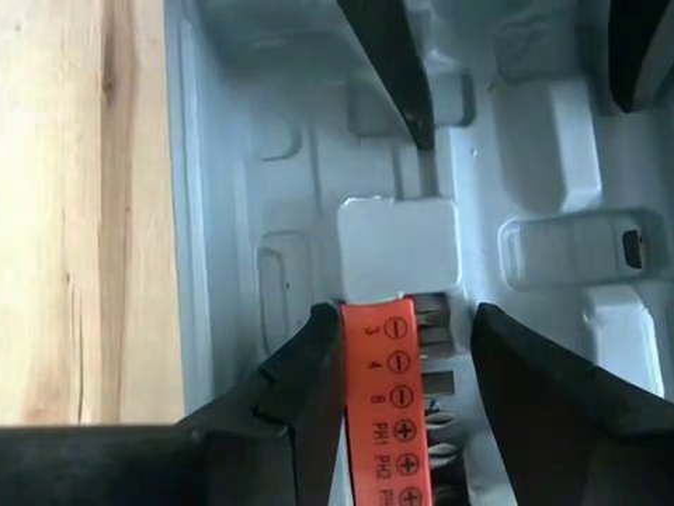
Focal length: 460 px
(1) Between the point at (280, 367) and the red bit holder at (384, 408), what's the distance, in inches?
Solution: 1.3
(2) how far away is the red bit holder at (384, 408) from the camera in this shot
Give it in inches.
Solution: 3.8
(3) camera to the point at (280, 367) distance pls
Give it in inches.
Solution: 2.9
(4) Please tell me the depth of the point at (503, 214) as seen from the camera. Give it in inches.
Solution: 4.2
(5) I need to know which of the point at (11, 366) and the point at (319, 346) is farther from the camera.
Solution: point at (11, 366)
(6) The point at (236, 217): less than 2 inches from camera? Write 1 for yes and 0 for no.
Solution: 0
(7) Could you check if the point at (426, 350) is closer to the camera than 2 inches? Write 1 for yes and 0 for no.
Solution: 0
